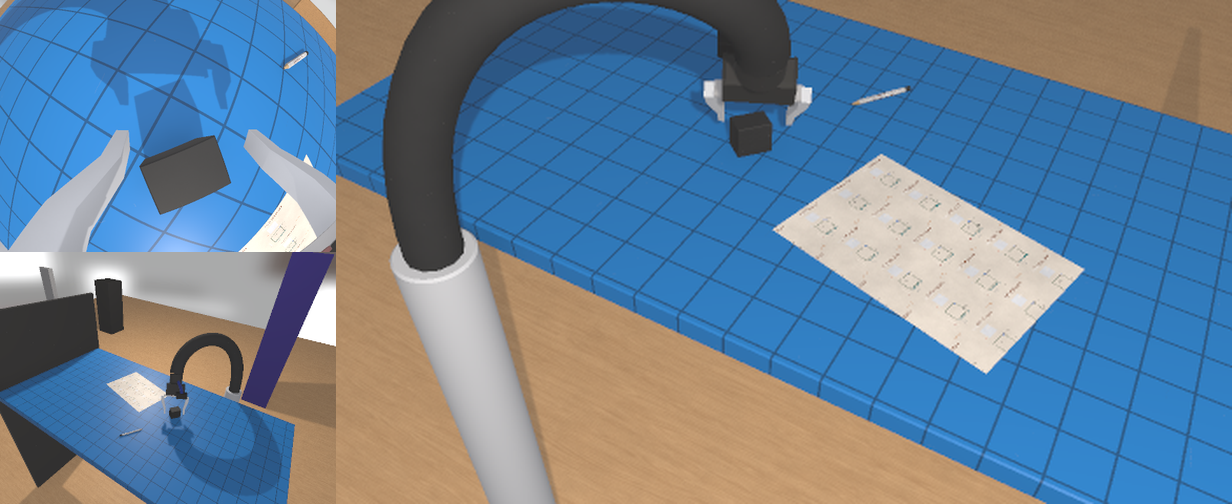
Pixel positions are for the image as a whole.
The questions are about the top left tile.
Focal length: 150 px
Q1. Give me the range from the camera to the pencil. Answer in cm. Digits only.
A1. 13.0

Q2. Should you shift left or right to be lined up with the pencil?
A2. right

